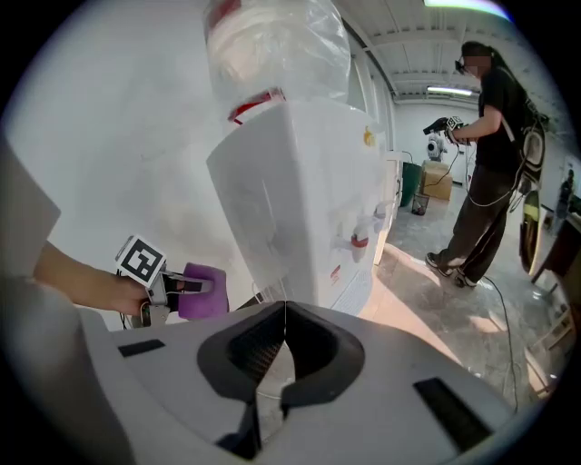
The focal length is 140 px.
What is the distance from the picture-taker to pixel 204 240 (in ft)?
1.688

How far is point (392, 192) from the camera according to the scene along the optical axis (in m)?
0.677

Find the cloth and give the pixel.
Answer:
(210, 304)

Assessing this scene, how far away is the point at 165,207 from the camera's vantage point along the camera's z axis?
38.4cm

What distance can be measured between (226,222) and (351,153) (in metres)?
0.563

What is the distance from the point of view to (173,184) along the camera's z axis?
1.269 ft

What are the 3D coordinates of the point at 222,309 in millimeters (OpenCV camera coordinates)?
(-159, 180, 279)

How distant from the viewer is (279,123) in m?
0.087

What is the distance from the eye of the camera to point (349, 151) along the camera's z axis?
0.127m

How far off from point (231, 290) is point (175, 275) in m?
0.505

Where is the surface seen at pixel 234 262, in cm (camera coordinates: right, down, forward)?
(-27.3, 14.8, 63.8)

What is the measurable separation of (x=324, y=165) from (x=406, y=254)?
1.246 metres

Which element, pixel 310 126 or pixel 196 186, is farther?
pixel 196 186

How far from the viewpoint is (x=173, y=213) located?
1.344 ft

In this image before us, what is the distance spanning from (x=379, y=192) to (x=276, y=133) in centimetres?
22.6

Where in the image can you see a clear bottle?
[271, 54]

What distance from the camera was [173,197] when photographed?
398mm

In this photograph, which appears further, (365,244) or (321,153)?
(365,244)

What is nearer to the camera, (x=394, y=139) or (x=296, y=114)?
(x=296, y=114)
